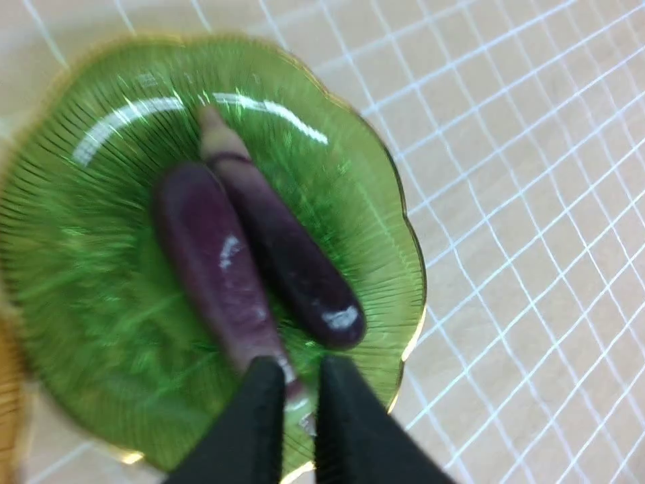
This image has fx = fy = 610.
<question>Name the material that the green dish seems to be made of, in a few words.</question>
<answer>Green glass</answer>
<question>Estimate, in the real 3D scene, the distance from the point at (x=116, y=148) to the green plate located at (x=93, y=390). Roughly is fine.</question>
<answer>13 cm</answer>
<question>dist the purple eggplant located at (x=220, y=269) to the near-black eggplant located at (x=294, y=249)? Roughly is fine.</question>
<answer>4 cm</answer>
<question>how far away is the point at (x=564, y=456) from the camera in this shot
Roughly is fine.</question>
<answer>50 cm</answer>
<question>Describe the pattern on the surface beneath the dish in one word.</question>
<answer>Grid</answer>
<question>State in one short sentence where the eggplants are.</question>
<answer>The eggplants are in the green dish.</answer>
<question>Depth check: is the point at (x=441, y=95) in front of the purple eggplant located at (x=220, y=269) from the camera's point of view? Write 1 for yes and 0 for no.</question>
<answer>0</answer>
